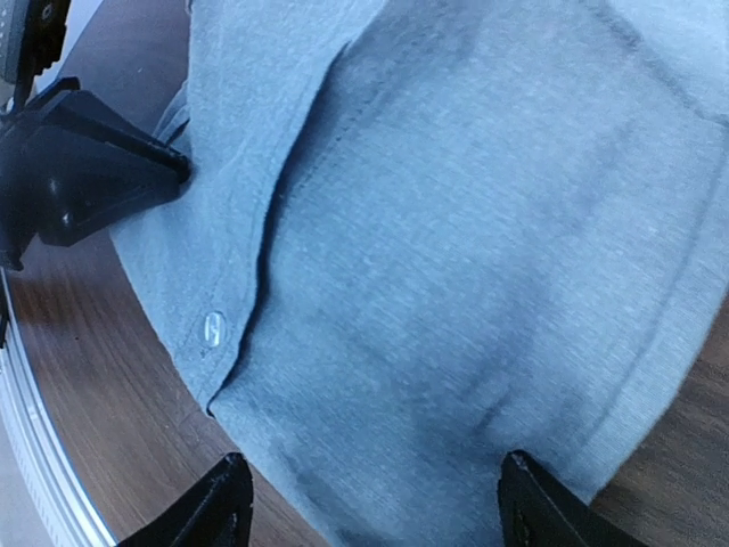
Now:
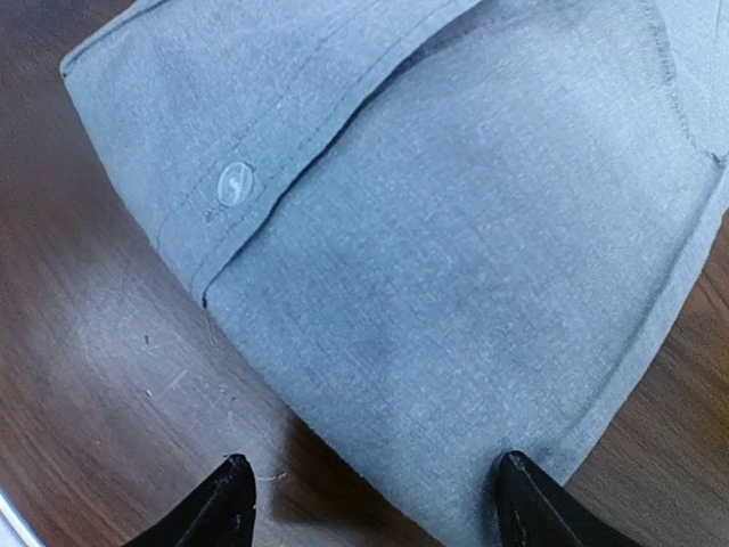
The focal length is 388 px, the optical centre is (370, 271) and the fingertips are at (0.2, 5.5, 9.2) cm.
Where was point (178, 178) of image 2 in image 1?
[180, 320]
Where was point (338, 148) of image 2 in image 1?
[275, 301]
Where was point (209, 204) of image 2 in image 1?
[201, 344]
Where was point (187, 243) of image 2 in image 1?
[191, 373]
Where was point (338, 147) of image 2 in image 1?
[274, 300]
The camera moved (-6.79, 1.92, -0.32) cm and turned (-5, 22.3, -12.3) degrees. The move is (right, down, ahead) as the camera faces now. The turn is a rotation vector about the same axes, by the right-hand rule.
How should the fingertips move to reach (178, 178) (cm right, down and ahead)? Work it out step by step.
In image 1: (180, 320)
Lens distortion: large, but it mostly cancels out here
Corrected for the turn = (180, 320) rotated by (5, -22.3, 12.3) degrees = (-70, 221)
Shift in x = -70 - 178 = -248 px
Pixels from centre = -70 - 370 = -440 px
Depth = (focal length * move right - pixels from centre * move ahead) / shift = (388 * (-6.79) - (-440) * (-0.32)) / (-248) = (-2634.52 - 140.8) / (-248) = -2775.32 / (-248) = 11.2 cm
Right of the camera ~ -6.2 cm
Down from the camera ~ -3.0 cm
Offset = (right, down, depth) - fingertips = (-6.2, -3.0, 11.2) - (0.2, 5.5, 9.2) = (-6.4, -8.5, 2.0) cm
Would the fingertips close on that exact spot? no
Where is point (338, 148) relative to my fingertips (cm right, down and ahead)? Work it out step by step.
In image 1: (275, 301)
Lens distortion: small
Corrected for the turn = (275, 301) rotated by (5, -22.3, 12.3) degrees = (87, 226)
Shift in x = 87 - 338 = -251 px
Pixels from centre = 87 - 370 = -283 px
Depth = (focal length * move right - pixels from centre * move ahead) / shift = (388 * (-6.79) - (-283) * (-0.32)) / (-251) = (-2634.52 - 90.56) / (-251) = -2725.08 / (-251) = 10.9 cm
Right of the camera = (x - centre x) * depth / focal length = (338 - 370) * 10.9 / 388 = -0.9 cm
Down from the camera = (y - centre y) * depth / focal length = (148 - 271) * 10.9 / 388 = -3.5 cm
Offset = (right, down, depth) - fingertips = (-0.9, -3.5, 10.9) - (0.2, 5.5, 9.2) = (-1.1, -9.0, 1.7) cm
Would the fingertips close on that exact spot? no
